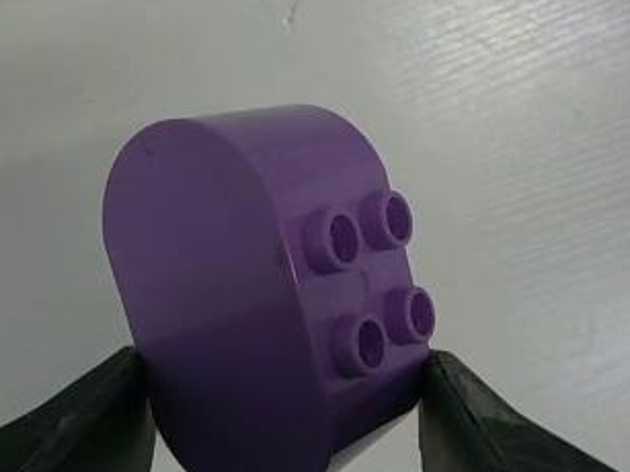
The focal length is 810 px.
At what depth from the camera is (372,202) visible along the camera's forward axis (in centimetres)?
13.1

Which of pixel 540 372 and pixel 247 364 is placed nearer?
pixel 247 364

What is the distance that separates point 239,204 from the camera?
0.118m

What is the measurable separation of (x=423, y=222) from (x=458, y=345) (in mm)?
50

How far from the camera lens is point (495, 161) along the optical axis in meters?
0.291

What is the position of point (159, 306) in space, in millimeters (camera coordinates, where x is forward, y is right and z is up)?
(132, -26, -12)

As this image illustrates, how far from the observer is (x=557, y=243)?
0.977 feet

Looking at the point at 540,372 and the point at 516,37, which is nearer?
the point at 516,37

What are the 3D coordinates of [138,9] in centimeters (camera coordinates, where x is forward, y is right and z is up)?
(27.9, -6.1, 7.8)

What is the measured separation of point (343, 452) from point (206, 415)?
0.080 feet

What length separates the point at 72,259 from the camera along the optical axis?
0.296m

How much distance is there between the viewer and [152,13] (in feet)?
0.916

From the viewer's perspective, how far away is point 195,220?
0.123 m

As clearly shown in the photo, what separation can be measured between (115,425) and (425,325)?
5.4cm

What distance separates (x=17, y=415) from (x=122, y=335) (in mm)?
54

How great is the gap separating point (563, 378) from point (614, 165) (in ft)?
0.274

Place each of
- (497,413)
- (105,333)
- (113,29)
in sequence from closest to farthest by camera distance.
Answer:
(497,413) < (113,29) < (105,333)

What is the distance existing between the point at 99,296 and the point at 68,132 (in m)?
0.061

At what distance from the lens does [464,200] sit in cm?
29.4

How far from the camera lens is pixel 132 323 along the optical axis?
13.8 cm

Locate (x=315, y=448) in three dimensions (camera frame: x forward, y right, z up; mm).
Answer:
(122, 0, -33)

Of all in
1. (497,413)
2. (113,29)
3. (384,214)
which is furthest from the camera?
(113,29)

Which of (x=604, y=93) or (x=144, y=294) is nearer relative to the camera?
(x=144, y=294)
